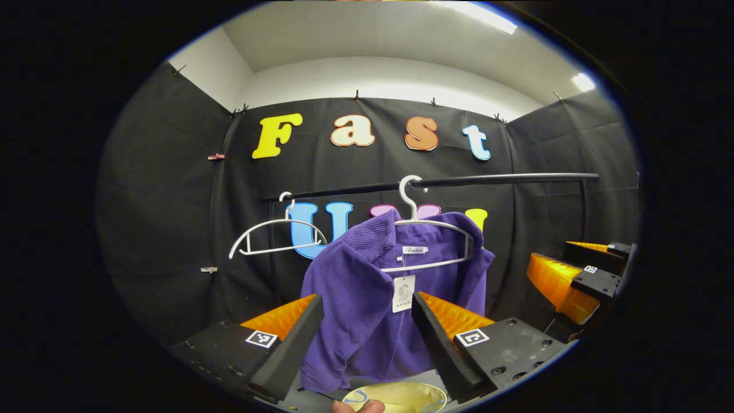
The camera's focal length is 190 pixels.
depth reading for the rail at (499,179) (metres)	0.25
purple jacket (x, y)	(367,310)
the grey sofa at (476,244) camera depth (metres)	Not in frame
